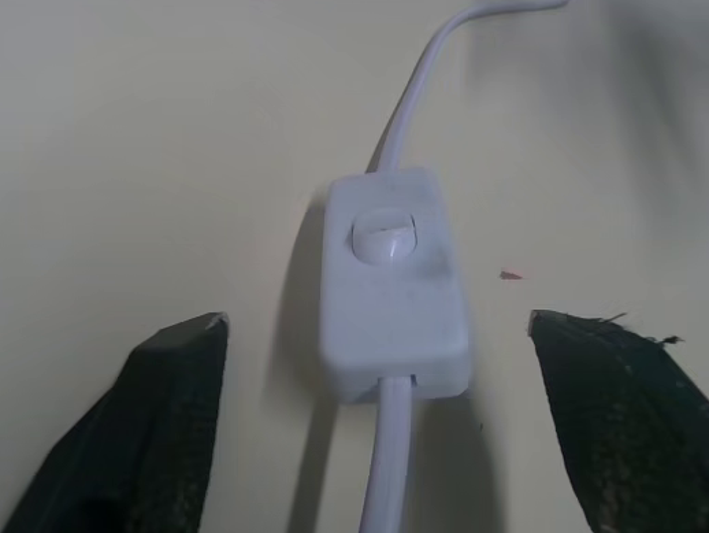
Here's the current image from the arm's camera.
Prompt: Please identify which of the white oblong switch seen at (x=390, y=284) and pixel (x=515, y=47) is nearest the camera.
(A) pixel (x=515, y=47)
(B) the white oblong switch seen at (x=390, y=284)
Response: (B)

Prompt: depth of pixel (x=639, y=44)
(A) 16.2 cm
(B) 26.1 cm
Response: (B)

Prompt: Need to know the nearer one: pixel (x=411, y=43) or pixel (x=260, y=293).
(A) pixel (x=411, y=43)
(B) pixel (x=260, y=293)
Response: (B)

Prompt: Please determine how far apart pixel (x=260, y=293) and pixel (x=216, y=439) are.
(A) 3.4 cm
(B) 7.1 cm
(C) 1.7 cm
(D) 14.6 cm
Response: (A)

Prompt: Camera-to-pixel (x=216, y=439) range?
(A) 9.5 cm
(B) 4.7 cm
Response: (A)

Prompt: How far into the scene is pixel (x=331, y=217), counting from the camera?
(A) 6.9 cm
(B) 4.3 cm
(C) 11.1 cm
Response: (C)

